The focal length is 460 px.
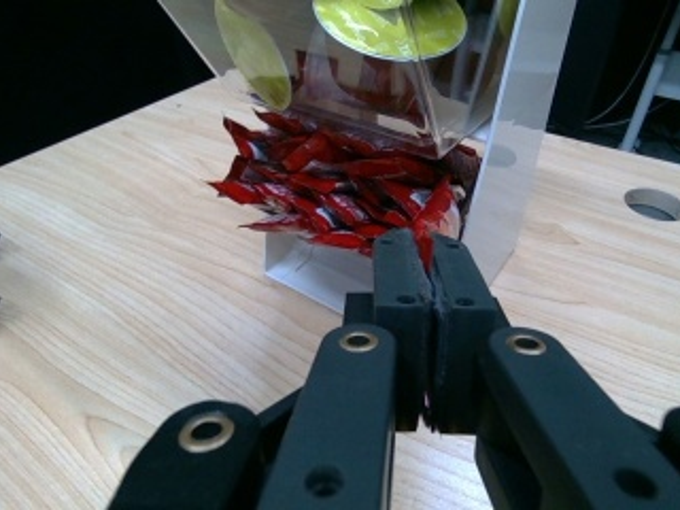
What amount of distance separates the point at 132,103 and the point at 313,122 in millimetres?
1127

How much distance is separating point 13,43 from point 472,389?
118.8 centimetres

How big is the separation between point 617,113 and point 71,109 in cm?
178.0

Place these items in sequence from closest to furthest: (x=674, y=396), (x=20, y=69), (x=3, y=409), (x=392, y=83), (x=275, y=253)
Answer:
1. (x=392, y=83)
2. (x=674, y=396)
3. (x=3, y=409)
4. (x=275, y=253)
5. (x=20, y=69)

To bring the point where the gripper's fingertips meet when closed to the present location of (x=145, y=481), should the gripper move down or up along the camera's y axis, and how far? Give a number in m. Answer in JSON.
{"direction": "down", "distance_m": 0.018}

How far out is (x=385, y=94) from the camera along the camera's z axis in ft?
0.563

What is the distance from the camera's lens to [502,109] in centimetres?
19.9

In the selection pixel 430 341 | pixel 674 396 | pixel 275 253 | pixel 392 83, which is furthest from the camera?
pixel 275 253

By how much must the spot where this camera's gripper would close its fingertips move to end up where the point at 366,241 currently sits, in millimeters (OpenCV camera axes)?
(-5, -13, 103)

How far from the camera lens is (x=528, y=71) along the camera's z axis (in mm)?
209

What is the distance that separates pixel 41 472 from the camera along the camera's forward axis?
0.769ft

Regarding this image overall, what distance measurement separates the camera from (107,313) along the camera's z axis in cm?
31.5

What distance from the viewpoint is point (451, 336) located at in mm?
78

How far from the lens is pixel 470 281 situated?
8.7 centimetres

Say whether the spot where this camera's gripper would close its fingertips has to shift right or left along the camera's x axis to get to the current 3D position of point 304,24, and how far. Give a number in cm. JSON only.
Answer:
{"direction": "left", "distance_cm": 3.1}

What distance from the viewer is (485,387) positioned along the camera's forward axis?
0.249 ft

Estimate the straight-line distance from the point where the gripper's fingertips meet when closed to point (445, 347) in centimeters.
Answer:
3.3

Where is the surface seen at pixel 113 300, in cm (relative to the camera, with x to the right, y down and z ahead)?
(-15.2, 3.1, 32.4)

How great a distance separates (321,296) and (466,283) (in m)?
0.229

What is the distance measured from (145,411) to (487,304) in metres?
0.233

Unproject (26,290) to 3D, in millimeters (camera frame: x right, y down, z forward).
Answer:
(-216, 24, 337)

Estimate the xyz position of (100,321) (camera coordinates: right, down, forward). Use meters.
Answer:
(-0.153, 0.043, 0.310)

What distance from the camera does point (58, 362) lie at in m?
0.287

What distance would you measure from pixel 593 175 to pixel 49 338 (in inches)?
17.66

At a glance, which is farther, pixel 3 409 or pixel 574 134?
pixel 574 134

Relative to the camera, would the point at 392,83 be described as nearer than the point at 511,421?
No

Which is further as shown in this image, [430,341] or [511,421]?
[430,341]
